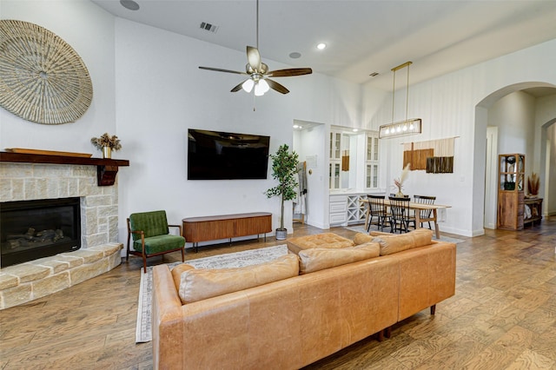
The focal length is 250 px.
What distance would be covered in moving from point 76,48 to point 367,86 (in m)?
6.52

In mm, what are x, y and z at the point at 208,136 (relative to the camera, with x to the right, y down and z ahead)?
(-1304, -910, 4789)

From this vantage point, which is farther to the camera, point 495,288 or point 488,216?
point 488,216

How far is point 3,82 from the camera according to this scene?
291cm

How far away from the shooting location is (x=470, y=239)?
5.53 meters

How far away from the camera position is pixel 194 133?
4629mm

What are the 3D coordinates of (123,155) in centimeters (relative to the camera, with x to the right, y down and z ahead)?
(-250, -49, 412)

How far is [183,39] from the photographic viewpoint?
4586 millimetres

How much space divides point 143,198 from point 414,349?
13.8 feet

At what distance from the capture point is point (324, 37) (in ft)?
15.1

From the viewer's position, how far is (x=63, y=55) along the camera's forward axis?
11.1 ft

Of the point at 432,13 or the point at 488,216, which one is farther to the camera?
the point at 488,216

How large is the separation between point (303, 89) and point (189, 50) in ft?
8.58

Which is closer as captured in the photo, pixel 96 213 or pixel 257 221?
pixel 96 213

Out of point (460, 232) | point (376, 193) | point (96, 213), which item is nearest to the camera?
point (96, 213)

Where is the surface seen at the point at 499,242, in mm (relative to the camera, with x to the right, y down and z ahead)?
(4552, 1189, 5223)

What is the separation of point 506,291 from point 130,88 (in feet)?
19.6

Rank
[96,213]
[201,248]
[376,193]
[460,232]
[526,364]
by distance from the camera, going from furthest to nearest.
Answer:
1. [376,193]
2. [460,232]
3. [201,248]
4. [96,213]
5. [526,364]

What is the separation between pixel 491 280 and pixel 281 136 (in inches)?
171

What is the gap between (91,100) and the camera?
146 inches

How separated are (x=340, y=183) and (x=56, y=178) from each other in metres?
6.11

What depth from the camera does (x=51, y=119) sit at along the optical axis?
10.8 ft

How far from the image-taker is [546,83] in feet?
15.5
